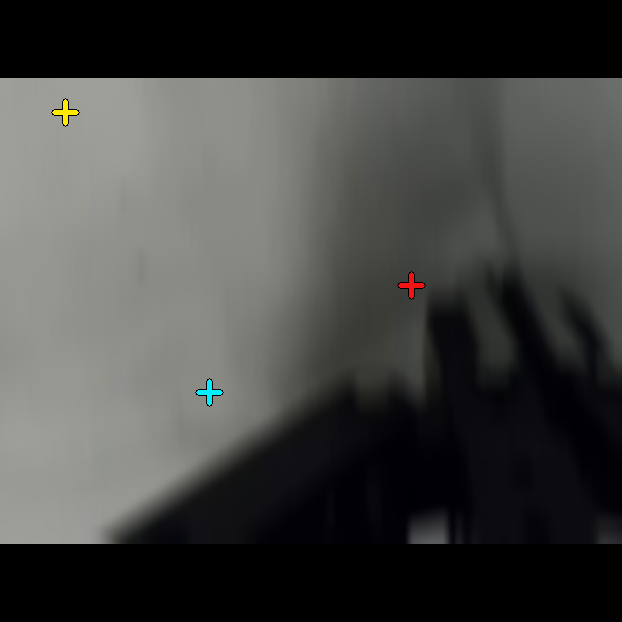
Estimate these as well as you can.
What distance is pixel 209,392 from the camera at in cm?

Maybe 20.2 centimeters.

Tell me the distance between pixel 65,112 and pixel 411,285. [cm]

Best guess: 7.7 centimeters.

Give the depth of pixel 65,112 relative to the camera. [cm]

I'd estimate 16.6 centimeters.

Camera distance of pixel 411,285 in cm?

Estimated at 17.3 centimeters.

